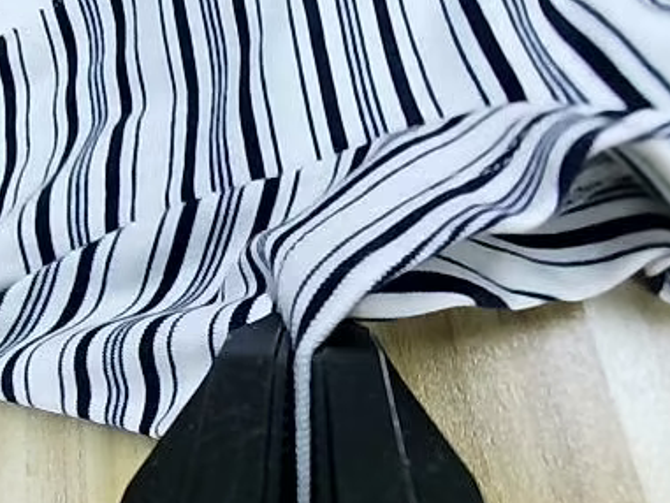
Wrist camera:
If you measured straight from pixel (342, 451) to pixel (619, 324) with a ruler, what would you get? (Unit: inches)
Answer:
3.0
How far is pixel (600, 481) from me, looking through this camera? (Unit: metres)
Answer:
0.102
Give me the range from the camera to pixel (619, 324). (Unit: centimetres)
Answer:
11.0
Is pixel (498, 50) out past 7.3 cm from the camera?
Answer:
yep
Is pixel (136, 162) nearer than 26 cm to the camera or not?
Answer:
yep
